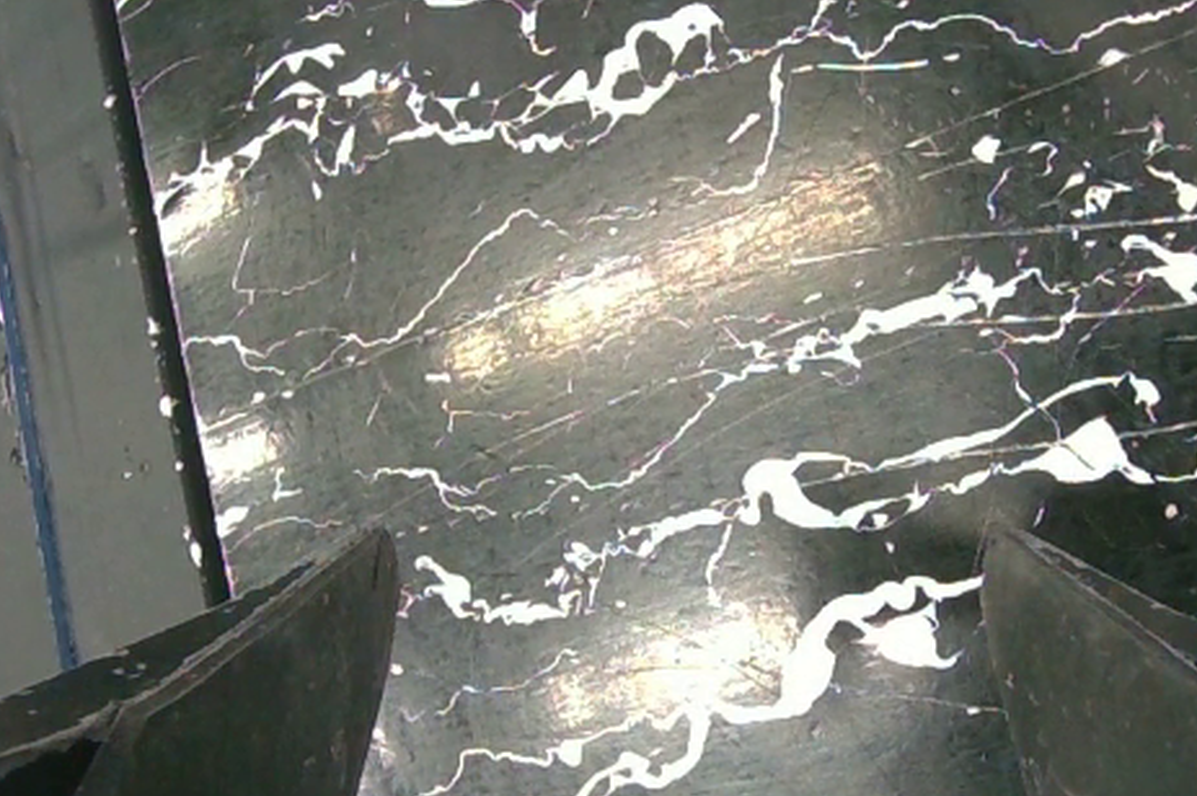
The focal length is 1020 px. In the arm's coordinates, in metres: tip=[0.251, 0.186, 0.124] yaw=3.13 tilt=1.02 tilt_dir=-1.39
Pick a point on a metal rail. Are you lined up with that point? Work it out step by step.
Metal rail: pixel (16, 231)
Spot straight below the gripper: (825, 548)
Error right in the image ≈ -0.288 m
Error up in the image ≈ 0.113 m
Image right, in the arm's axes = (cos(yaw), sin(yaw)) = (cos(3.13), sin(3.13)) = (-1.000, 0.012)
Image up, in the arm's axes = (-sin(yaw), cos(yaw)) = (-0.012, -1.000)
Move = error right × image right + error up × image up = -0.288 × (-1.000, 0.012) + 0.113 × (-0.012, -1.000) = (0.287, -0.116) m
New position = tip + move = (0.251, 0.186) + (0.287, -0.116) = (0.538, 0.070) m
Distance to move = √(0.287² + (-0.116)²) = 0.310 m
Lined up (within 0.02 m)? 0.310 ≥ 0.02, so no
